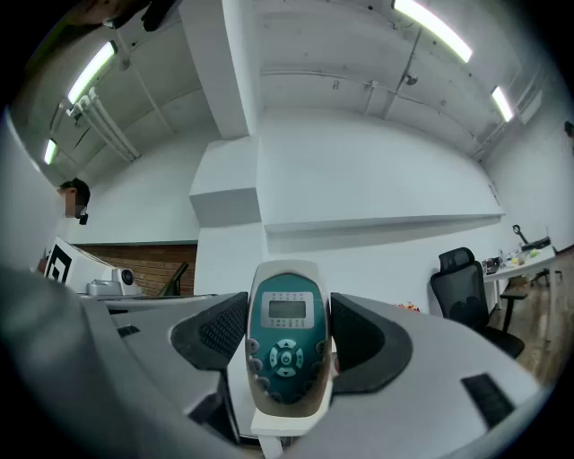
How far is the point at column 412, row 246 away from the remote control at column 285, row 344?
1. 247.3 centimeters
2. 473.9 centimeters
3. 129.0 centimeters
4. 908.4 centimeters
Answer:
3.
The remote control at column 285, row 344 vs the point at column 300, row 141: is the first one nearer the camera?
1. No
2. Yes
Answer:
2.
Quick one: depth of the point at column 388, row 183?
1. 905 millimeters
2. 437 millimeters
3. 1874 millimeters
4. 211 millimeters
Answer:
1.
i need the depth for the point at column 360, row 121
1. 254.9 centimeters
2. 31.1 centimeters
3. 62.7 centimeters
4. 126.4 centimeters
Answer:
4.
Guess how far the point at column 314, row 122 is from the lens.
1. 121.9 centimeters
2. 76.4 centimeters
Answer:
1.
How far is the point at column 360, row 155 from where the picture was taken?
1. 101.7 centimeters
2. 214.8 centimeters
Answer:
1.
